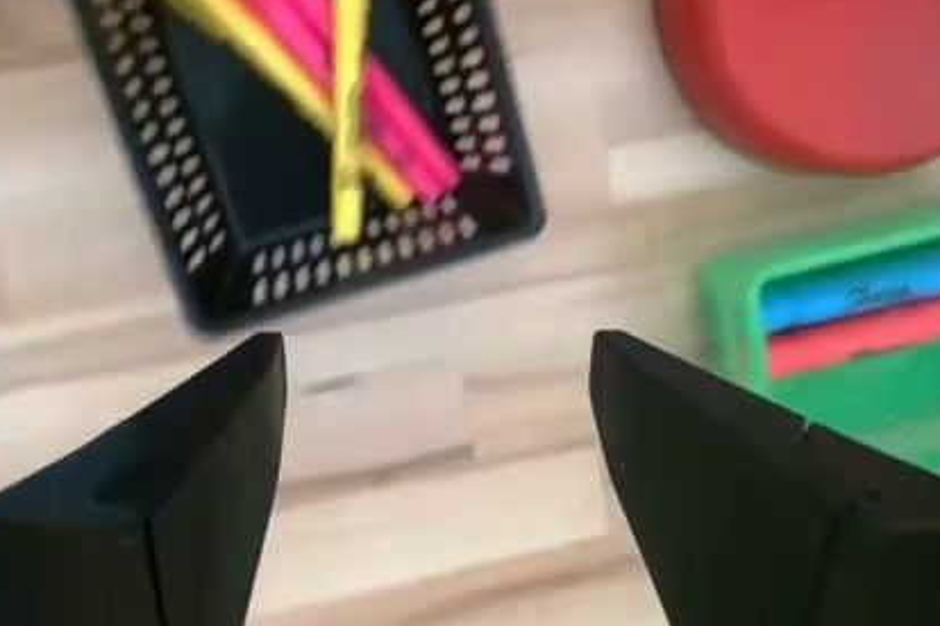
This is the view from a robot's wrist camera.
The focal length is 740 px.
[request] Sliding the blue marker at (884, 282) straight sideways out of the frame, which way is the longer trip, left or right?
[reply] left
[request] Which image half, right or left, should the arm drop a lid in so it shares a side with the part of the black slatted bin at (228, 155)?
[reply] left
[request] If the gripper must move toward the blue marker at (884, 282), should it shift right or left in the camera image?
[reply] right
